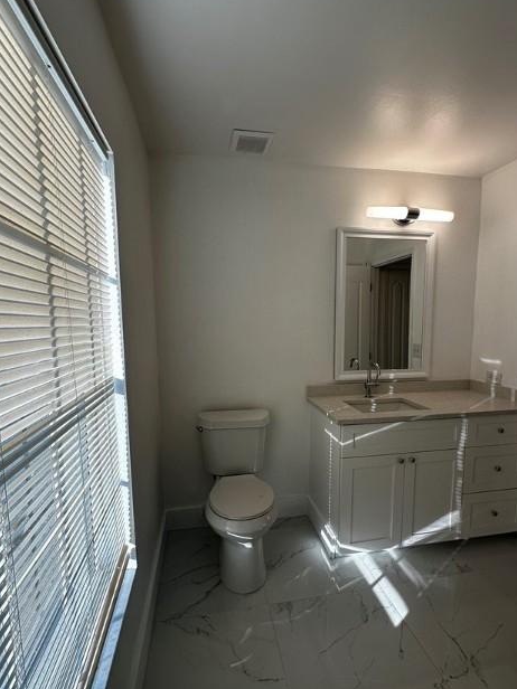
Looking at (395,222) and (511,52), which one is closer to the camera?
(511,52)

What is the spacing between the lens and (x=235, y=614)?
1644 mm

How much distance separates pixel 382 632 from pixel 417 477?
31.9 inches

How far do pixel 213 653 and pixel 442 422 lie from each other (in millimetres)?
1614

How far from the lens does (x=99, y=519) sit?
1038 millimetres

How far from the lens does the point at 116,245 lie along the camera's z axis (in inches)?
52.6

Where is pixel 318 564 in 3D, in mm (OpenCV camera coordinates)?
(342, 1253, 1992)

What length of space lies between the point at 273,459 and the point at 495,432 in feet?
4.49

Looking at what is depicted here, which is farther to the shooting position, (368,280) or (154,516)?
(368,280)

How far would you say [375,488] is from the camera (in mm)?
2002

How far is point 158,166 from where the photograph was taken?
220 cm

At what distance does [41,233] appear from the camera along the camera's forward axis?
77 centimetres

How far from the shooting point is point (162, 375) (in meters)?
2.28

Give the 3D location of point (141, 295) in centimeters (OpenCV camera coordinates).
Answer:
(-56, -23, 177)

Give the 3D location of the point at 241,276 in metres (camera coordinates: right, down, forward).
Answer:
(-0.11, -0.42, 2.31)

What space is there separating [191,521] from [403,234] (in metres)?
2.38

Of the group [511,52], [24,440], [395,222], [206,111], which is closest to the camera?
[24,440]

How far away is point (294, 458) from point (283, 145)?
195 cm

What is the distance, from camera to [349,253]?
7.90ft

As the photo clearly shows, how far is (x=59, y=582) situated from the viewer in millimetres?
760

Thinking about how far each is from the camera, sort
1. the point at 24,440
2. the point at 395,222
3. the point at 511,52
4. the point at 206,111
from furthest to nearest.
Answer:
the point at 395,222 → the point at 206,111 → the point at 511,52 → the point at 24,440

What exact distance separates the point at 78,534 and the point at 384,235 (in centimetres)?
233

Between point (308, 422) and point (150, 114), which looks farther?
point (308, 422)
